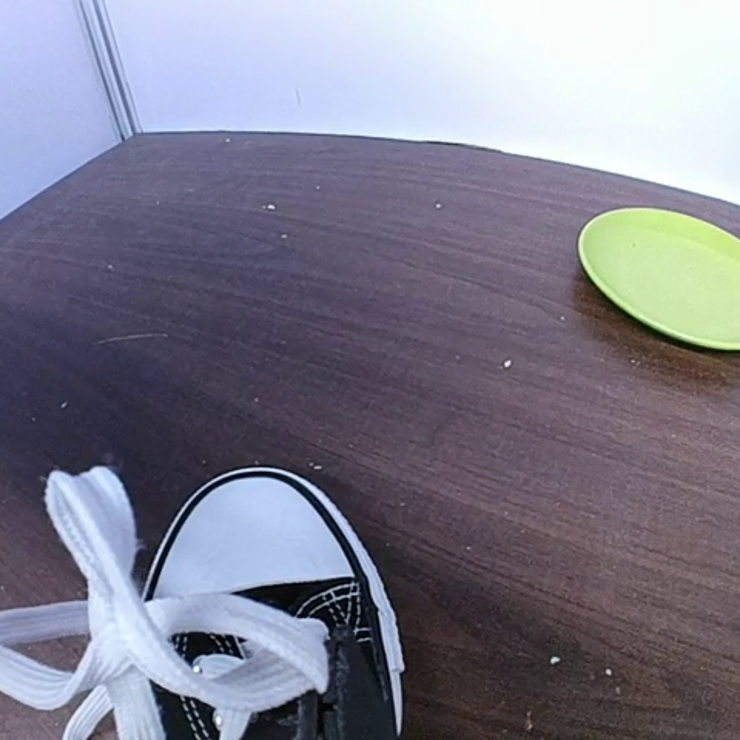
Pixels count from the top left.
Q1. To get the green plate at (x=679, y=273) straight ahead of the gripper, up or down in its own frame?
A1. up

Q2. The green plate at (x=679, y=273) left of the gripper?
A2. nope

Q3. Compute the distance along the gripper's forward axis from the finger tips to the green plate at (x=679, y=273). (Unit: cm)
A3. 22.2 cm

